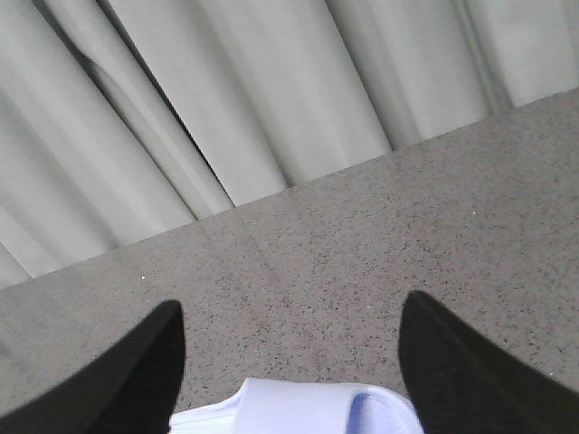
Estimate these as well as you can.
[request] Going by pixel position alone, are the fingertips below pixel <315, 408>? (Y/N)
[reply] N.
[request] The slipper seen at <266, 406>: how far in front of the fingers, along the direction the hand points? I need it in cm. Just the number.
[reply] 13.7
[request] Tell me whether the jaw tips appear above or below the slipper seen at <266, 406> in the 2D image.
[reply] Above.
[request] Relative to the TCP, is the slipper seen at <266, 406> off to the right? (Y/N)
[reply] N.
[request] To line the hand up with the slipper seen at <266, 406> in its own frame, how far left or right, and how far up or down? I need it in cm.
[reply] left: 1.7; down: 16.1
